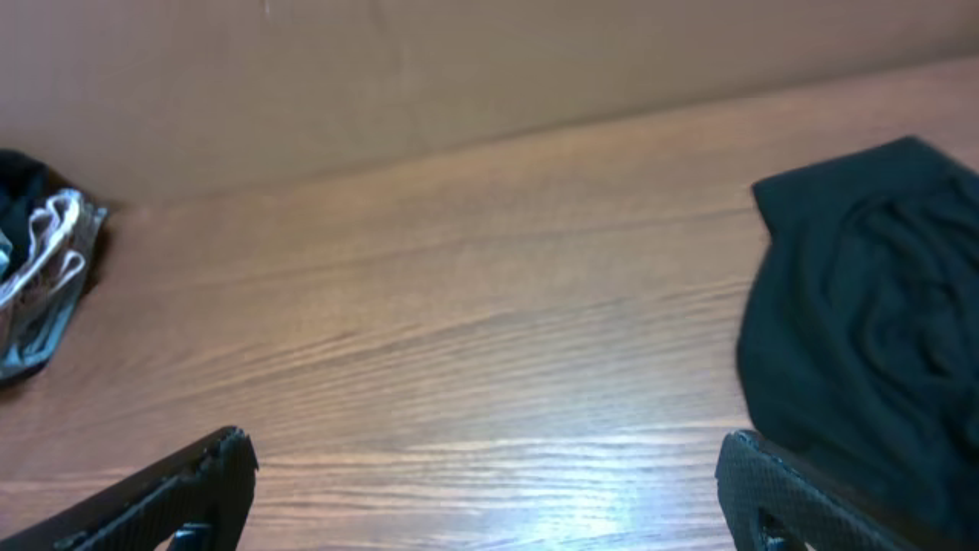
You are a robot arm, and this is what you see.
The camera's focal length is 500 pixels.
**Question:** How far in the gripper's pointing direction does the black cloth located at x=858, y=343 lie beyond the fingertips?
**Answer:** The black cloth located at x=858, y=343 is 9.8 inches ahead.

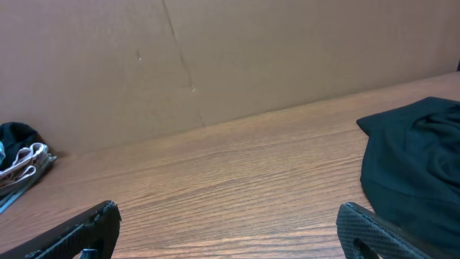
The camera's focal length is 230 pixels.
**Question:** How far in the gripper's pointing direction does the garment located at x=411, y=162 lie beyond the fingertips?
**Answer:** The garment located at x=411, y=162 is 7.9 inches ahead.

